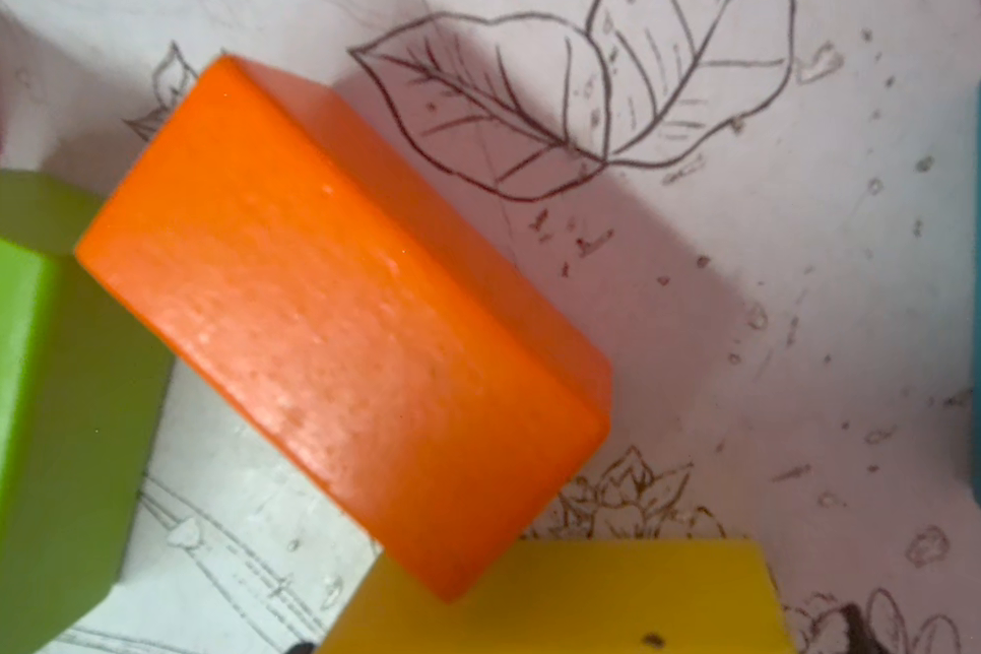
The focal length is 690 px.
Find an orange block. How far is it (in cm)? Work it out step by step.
Location: (275, 244)
Edges: (158, 132), (548, 500)
Size in the image = sqrt((548 - 158)**2 + (500 - 132)**2) = 536 px
Actual size ~ 5.9 cm
Depth = focal length * actual size / size in the image = 690 * 5.9 / 536 = 7.6 cm
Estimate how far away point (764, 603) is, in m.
0.091
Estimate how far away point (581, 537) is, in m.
0.112
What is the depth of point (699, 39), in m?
0.100
